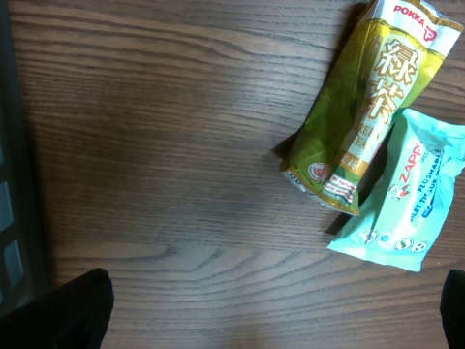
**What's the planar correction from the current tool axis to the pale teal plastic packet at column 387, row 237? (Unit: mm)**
87 to the right and 71 down

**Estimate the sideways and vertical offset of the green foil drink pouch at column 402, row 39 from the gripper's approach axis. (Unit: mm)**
73 to the right and 64 up

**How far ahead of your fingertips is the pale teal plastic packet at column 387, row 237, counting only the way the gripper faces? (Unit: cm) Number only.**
11.8

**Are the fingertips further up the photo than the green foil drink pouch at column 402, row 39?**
no

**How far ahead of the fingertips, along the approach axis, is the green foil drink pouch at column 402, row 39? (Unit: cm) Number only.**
11.7

